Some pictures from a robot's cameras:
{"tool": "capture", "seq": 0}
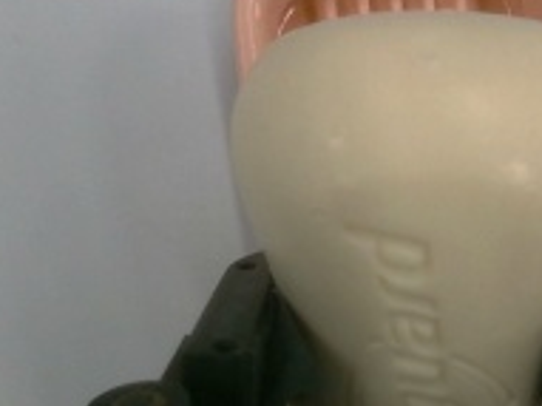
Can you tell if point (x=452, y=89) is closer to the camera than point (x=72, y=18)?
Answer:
yes
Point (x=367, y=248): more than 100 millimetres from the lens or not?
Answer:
no
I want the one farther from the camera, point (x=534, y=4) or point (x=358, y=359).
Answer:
point (x=534, y=4)
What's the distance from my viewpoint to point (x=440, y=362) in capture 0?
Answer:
77 millimetres
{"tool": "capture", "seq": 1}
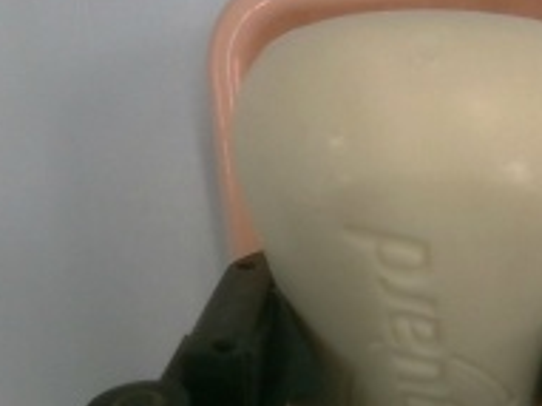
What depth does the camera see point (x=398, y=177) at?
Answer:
71 millimetres
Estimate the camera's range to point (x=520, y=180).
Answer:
69 millimetres
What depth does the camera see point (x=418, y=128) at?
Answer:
71 millimetres
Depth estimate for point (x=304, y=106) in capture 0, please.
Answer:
76 millimetres
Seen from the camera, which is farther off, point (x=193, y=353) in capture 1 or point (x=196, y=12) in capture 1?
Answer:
point (x=196, y=12) in capture 1
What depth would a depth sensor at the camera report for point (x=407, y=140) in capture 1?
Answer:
71 millimetres
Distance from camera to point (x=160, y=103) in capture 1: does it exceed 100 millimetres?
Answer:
yes
